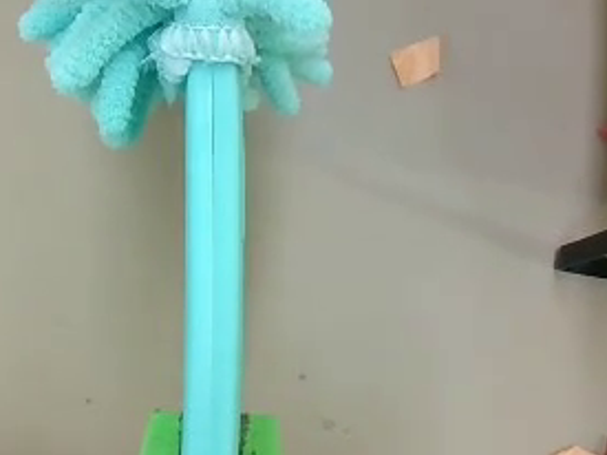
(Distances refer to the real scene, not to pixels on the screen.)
Between pixel (433, 358) and pixel (257, 115), the distance is 14.8 centimeters.
Taking depth into account, pixel (12, 133) and pixel (3, 230) are 5.1 centimeters apart.
The distance from the camera to pixel (56, 409) is 36.8 centimeters.
Pixel (12, 133) lies at roughly 38.7 centimeters from the camera.
Seen from the camera, pixel (3, 230) lies at a depth of 37.9 centimeters.
The distance from the camera to pixel (433, 358) is 38.6 centimeters.
Relative to the camera, pixel (413, 442) sits at a depth of 37.9 centimeters.
